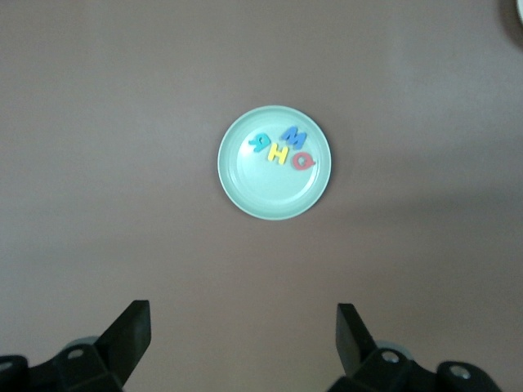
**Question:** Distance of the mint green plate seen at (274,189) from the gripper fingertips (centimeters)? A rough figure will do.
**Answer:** I'd put it at 43 centimeters.

